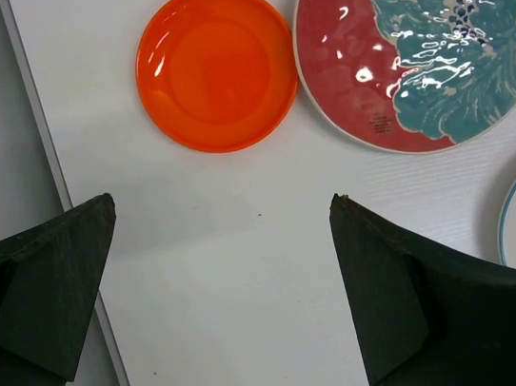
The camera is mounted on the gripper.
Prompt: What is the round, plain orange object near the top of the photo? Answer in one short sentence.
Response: It is a plate.

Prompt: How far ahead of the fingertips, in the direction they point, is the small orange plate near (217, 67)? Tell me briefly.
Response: 20.8 cm.

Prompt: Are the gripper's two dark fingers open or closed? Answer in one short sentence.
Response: The gripper's fingers are open, with a wide gap between them.

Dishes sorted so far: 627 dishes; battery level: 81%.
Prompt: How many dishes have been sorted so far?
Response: 627 dishes

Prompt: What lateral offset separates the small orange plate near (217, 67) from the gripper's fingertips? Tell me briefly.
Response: 1.1 cm to the left.

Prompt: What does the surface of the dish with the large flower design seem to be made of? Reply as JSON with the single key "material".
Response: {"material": "glazed ceramic"}

